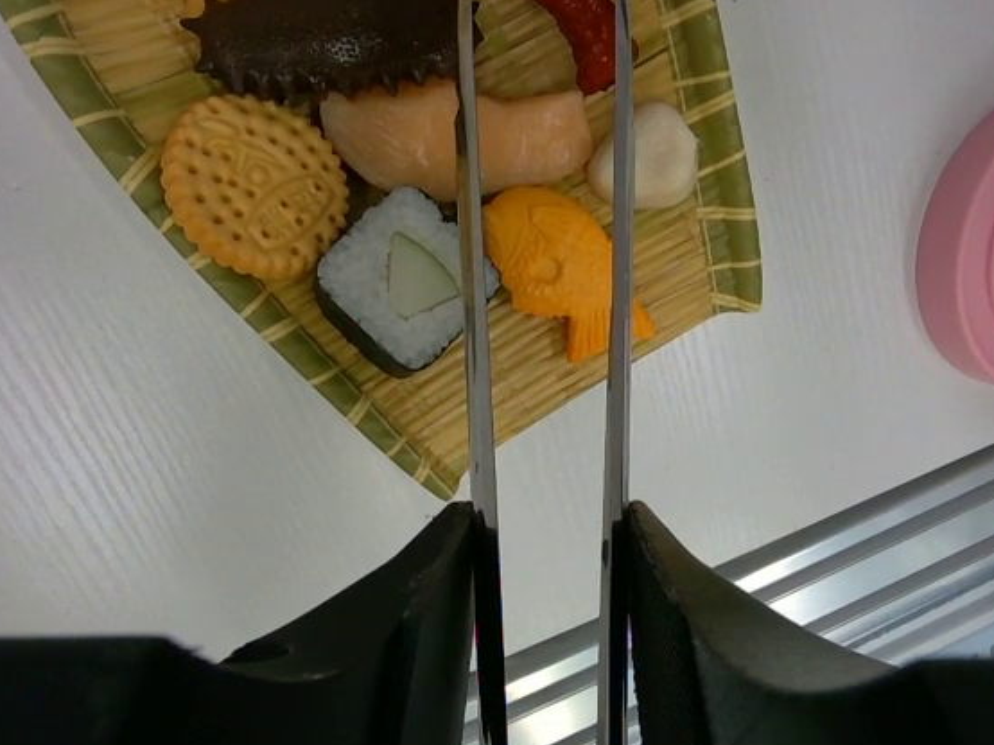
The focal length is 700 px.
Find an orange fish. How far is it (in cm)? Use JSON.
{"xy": [551, 252], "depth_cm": 20.5}
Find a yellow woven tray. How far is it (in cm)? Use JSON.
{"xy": [115, 58], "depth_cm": 17.3}
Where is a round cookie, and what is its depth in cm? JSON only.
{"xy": [252, 176], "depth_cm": 18.1}
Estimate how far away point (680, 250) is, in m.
0.22
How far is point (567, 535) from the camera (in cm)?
27.6
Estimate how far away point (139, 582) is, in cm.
24.1
